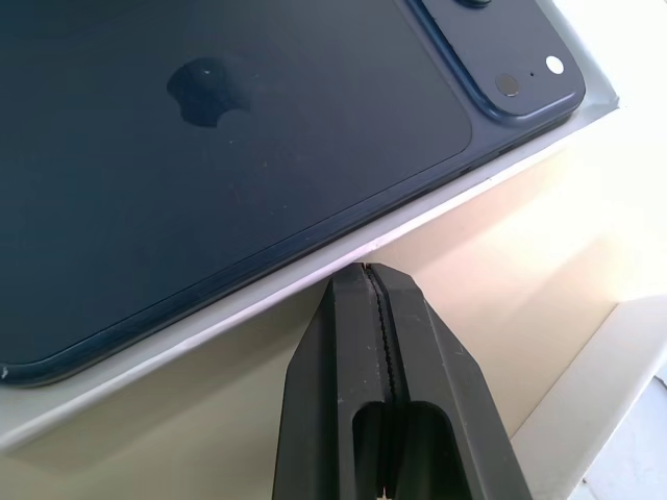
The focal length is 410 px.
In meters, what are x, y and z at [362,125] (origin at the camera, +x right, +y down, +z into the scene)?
(0.008, -0.029, 0.096)

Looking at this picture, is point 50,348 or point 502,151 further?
point 502,151

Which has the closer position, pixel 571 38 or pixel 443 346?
pixel 443 346

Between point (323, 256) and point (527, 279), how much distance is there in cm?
7.6

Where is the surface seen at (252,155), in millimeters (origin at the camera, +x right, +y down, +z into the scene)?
(-16, -20, 87)

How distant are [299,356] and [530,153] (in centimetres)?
8.3

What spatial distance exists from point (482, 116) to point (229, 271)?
0.241 feet

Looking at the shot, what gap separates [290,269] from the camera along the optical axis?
0.283 feet

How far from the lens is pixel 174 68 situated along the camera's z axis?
8.8cm

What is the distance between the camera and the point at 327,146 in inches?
3.60

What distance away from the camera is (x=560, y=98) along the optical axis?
112 millimetres

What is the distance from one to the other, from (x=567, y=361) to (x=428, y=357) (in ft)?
0.263

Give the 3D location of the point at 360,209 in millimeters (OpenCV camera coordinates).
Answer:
(7, -9, 90)

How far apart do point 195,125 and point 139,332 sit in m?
0.043

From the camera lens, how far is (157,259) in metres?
0.078

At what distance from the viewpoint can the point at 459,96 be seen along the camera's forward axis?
0.334 ft

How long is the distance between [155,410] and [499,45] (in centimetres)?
13.0

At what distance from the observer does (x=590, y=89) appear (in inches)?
4.68

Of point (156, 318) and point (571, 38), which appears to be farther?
point (571, 38)

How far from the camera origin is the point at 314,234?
0.283 ft

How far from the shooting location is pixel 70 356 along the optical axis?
7.2cm
